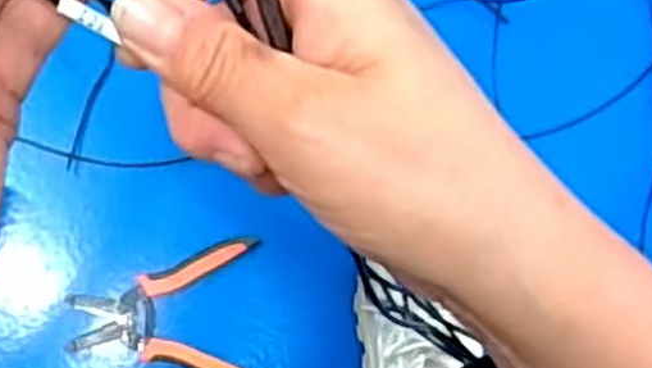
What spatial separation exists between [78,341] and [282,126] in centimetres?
55.7

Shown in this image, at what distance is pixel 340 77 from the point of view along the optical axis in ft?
0.748

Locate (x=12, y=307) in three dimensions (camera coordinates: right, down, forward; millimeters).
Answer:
(-247, 97, 729)

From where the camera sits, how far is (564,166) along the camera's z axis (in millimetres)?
796

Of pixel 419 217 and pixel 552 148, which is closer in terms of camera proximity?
pixel 419 217

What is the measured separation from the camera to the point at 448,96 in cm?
23.0

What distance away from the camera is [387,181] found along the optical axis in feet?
0.738

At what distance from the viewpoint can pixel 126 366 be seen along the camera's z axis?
73.8 centimetres

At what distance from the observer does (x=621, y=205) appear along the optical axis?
0.806 metres

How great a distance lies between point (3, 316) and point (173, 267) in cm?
13.8

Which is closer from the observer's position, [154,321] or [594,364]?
[594,364]

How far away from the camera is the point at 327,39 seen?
0.232 metres

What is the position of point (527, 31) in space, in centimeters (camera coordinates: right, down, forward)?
(16.6, -12.6, 79.0)

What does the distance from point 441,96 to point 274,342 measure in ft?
1.804

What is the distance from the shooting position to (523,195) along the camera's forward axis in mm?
235

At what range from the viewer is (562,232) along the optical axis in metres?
0.237

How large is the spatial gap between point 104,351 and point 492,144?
565 millimetres

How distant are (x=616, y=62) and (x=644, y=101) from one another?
0.138ft

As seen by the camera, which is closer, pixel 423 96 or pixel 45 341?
pixel 423 96

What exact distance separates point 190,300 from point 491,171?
54.8 cm

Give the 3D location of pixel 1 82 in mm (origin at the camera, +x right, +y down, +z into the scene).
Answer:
(-90, -28, 258)
